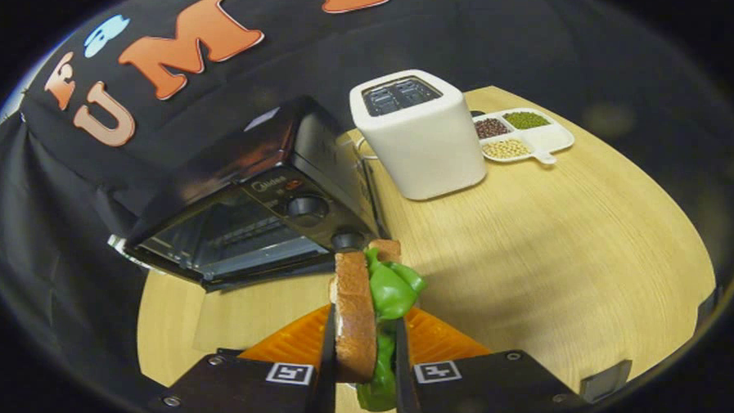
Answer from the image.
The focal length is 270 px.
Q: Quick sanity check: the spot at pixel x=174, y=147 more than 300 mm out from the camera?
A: yes
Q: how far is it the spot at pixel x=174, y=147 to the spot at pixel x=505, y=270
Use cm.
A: A string stretched from the spot at pixel x=174, y=147 to the spot at pixel x=505, y=270 would measure 88.5 cm.
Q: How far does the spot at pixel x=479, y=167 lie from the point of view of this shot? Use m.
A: The estimated depth of the spot at pixel x=479, y=167 from the camera is 0.303 m.
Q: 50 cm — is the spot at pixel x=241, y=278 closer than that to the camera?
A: yes
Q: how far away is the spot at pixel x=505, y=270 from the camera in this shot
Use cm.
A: The spot at pixel x=505, y=270 sits 24.8 cm from the camera.
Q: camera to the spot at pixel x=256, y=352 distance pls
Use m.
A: Looking through the camera, the spot at pixel x=256, y=352 is about 0.082 m away.
